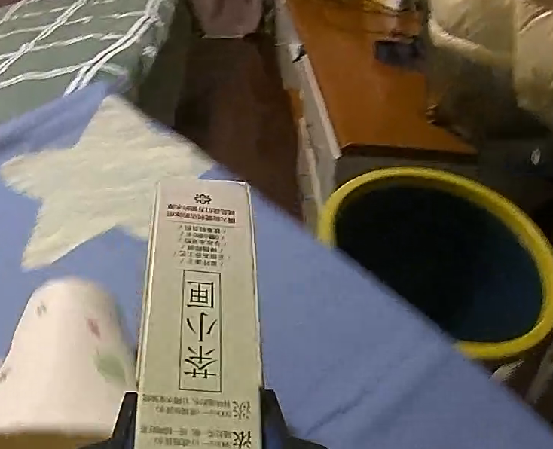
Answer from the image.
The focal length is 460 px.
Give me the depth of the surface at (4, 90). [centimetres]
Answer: The surface at (4, 90) sits about 96.0 centimetres away.
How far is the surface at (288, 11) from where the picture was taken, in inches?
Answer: It's 57.9 inches away.
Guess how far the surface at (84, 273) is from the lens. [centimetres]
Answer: 29.1 centimetres, roughly.
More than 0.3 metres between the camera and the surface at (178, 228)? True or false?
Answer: false
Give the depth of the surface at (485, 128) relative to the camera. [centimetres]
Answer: About 63.0 centimetres.
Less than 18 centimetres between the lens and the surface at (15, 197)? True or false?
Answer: false
